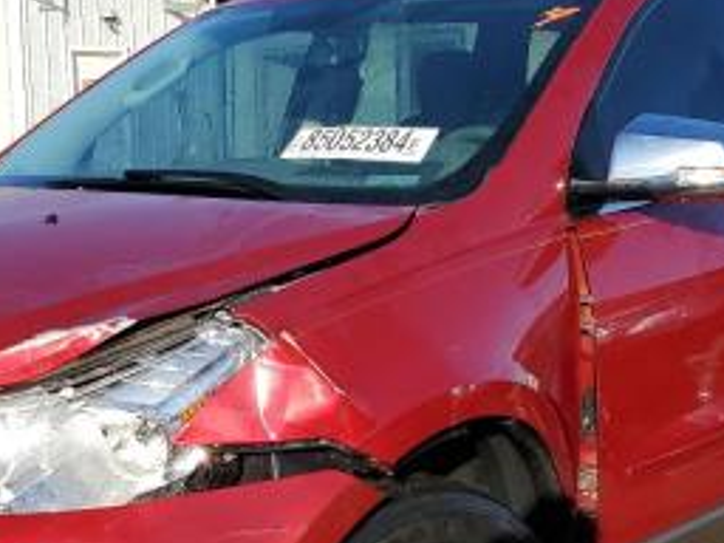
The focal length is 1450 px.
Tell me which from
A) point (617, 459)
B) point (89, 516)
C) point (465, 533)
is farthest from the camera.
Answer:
point (617, 459)

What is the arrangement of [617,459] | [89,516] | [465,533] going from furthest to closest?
[617,459], [465,533], [89,516]

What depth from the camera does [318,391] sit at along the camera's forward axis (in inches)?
93.5

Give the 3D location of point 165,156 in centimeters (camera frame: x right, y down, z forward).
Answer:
(-46, -27, 342)

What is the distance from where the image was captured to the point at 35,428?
218cm

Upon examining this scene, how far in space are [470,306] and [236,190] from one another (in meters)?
0.61

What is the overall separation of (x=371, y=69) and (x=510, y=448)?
1.06 meters

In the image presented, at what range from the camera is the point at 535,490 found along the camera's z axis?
115 inches

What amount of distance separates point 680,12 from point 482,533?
1557 millimetres

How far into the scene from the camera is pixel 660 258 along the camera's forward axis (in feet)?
10.5

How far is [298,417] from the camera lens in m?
2.34

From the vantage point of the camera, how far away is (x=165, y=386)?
226 centimetres

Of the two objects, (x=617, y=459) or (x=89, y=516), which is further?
(x=617, y=459)

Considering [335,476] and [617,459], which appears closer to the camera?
[335,476]

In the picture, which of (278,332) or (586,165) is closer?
(278,332)

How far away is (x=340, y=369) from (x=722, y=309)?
4.22 ft

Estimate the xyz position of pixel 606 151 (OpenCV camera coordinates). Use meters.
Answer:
(0.52, -0.25, 3.19)

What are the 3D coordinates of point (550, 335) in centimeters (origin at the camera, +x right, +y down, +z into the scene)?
(37, 13, 288)

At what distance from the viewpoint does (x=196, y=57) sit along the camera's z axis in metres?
4.00

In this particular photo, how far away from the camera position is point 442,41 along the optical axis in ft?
11.4

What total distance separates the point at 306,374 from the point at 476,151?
0.84 m

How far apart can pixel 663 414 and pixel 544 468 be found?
1.49 feet

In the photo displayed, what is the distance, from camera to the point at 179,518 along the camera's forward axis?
2160mm
